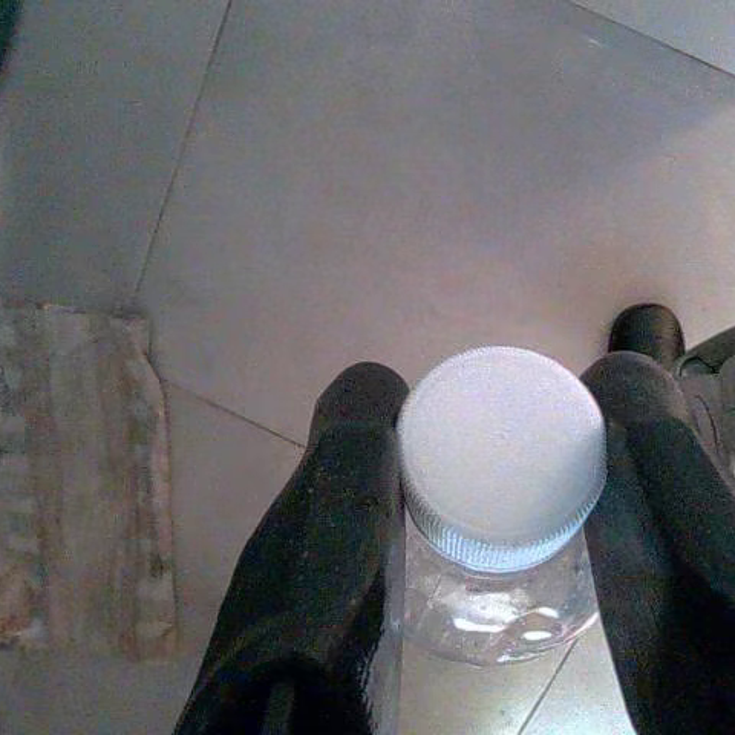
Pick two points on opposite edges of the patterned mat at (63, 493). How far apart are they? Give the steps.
True span ~ 37.9 cm
Edges: (63, 310), (63, 648)
Span in the image = 648 - 310 = 338 px
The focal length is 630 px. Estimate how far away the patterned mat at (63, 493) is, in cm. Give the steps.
Distance = focal length * true span / span in the image = 630 * 37.9 / 338 = 70.6 cm
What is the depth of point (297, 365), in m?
0.65
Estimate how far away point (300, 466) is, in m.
0.07
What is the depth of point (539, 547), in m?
0.08
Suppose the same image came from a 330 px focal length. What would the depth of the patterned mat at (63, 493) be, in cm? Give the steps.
Distance = focal length * true span / span in the image = 330 * 37.9 / 338 = 37.0 cm
